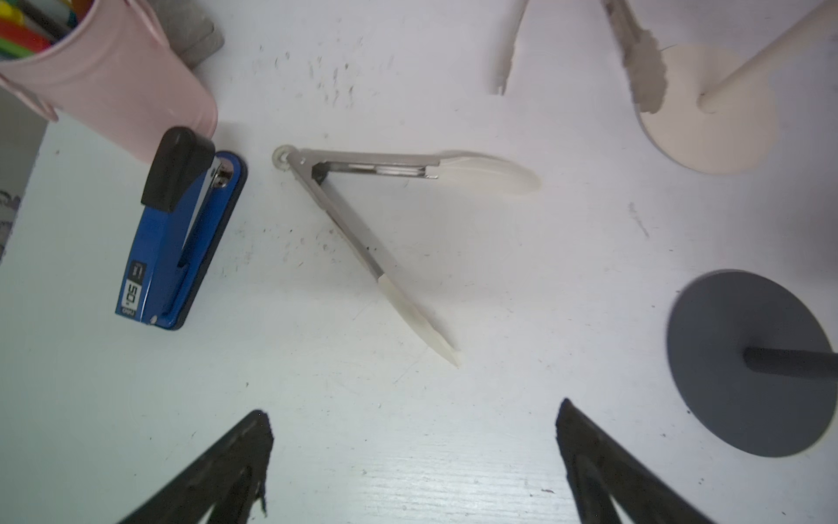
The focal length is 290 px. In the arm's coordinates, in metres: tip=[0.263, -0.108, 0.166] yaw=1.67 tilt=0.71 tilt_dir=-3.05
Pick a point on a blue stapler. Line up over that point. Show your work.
Blue stapler: at (181, 240)
Spot straight below the gripper: (412, 371)
Gap right in the picture ≈ -0.183 m
Gap up in the picture ≈ 0.096 m
Picture right, in the arm's axes = (cos(yaw), sin(yaw)) = (cos(1.67), sin(1.67)) = (-0.099, 0.995)
Picture up, in the arm's axes = (-sin(yaw), cos(yaw)) = (-0.995, -0.099)
Move = gap right · picture right + gap up · picture up = -0.183 · (-0.099, 0.995) + 0.096 · (-0.995, -0.099) = (-0.077, -0.192) m
Target = tip + move = (0.263, -0.108) + (-0.077, -0.192) = (0.186, -0.300) m
Length of the move = √((-0.077)² + (-0.192)²) = 0.207 m
Lined up before the move (within 0.02 m)? 0.207 ≥ 0.02, so no
